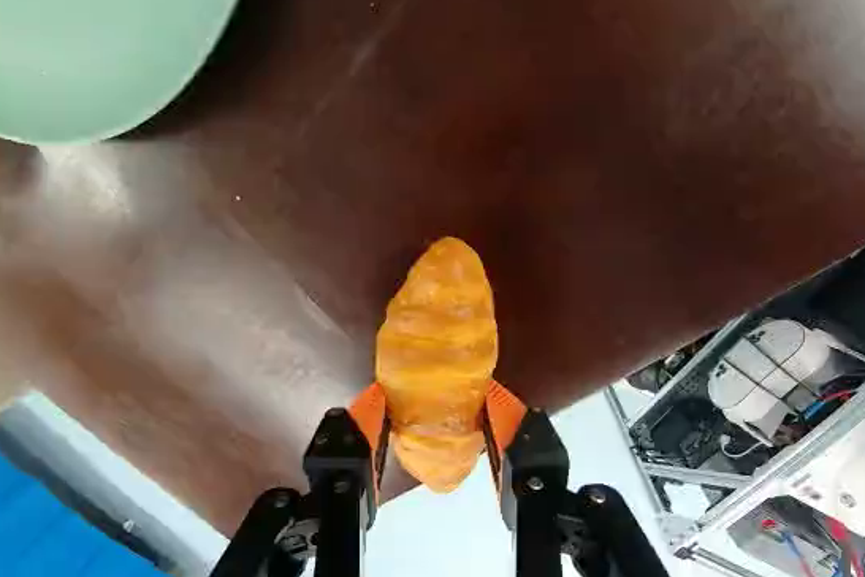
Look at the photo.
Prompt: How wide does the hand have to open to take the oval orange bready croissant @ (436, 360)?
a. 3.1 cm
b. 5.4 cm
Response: b. 5.4 cm

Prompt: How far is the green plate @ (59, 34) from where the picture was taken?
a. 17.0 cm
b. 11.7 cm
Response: a. 17.0 cm

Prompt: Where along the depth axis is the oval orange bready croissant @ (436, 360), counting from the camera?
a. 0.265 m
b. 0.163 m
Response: b. 0.163 m

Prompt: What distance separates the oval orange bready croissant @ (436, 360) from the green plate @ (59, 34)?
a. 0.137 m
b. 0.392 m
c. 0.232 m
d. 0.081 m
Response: c. 0.232 m

